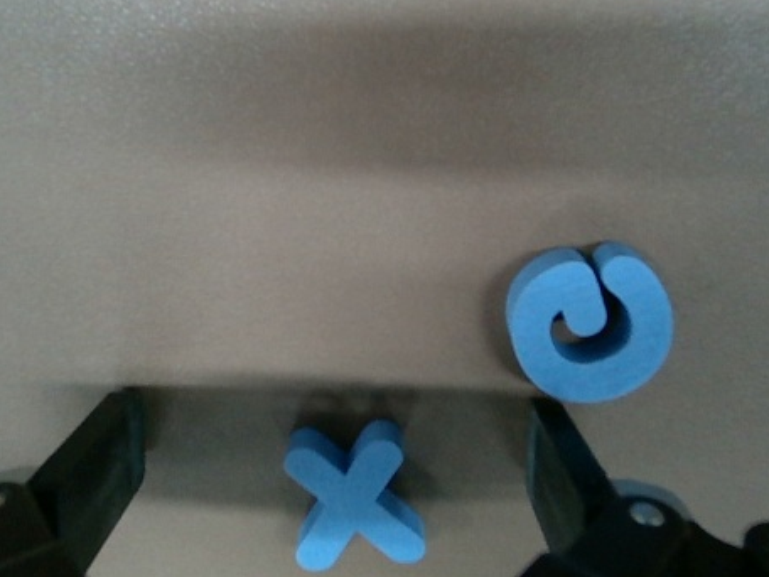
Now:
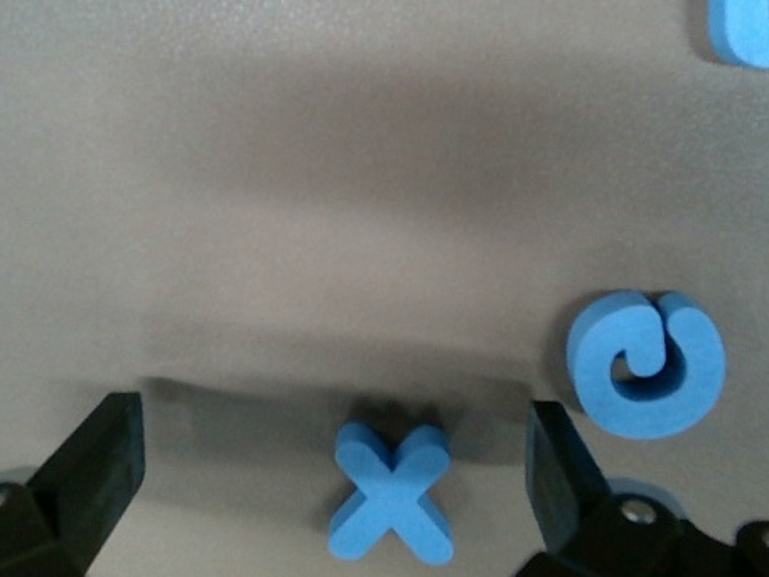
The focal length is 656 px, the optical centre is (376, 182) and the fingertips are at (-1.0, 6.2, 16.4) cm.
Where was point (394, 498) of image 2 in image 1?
[353, 501]
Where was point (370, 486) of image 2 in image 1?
[326, 493]
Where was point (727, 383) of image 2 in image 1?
[680, 329]
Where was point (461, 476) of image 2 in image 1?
[423, 467]
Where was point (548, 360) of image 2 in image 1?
[491, 332]
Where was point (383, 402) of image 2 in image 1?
[331, 400]
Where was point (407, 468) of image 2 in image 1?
[359, 468]
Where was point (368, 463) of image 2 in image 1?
[319, 469]
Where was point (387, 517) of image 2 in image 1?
[349, 521]
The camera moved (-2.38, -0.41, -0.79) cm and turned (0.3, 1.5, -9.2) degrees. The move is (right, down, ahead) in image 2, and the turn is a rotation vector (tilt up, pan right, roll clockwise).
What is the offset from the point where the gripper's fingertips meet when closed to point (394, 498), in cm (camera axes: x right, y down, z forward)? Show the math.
In image 1: (353, 501)
Lens distortion: small
With the camera's turn undone = (353, 501) rotated by (-0.3, -1.5, 9.2) degrees = (285, 497)
Shift in x = 285 - 394 = -109 px
Pixels from centre = 285 - 376 = -91 px
Depth = (focal length * move right - pixels from centre * move ahead) / shift = (656 * (-2.38) - (-91) * (-0.79)) / (-109) = (-1561.28 - 71.89) / (-109) = -1633.17 / (-109) = 15.0 cm
Right of the camera = (x - centre x) * depth / focal length = (394 - 376) * 15.0 / 656 = 0.4 cm
Down from the camera = (y - centre y) * depth / focal length = (498 - 182) * 15.0 / 656 = 7.2 cm
From the fingertips = (right, down, depth) - fingertips = (0.4, 7.2, 15.0) - (-1.0, 6.2, 16.4) = (1.4, 1.0, -1.4) cm
Between the fingers? yes
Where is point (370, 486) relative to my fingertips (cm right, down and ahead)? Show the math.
In image 1: (326, 493)
Lens distortion: small
With the camera's turn undone = (326, 493) rotated by (-0.3, -1.5, 9.2) degrees = (259, 485)
Shift in x = 259 - 370 = -111 px
Pixels from centre = 259 - 376 = -117 px
Depth = (focal length * move right - pixels from centre * move ahead) / shift = (656 * (-2.38) - (-117) * (-0.79)) / (-111) = (-1561.28 - 92.43) / (-111) = -1653.71 / (-111) = 14.9 cm
Right of the camera = (x - centre x) * depth / focal length = (370 - 376) * 14.9 / 656 = -0.1 cm
Down from the camera = (y - centre y) * depth / focal length = (486 - 182) * 14.9 / 656 = 6.9 cm
From the fingertips = (right, down, depth) - fingertips = (-0.1, 6.9, 14.9) - (-1.0, 6.2, 16.4) = (0.9, 0.7, -1.5) cm
Between the fingers? yes
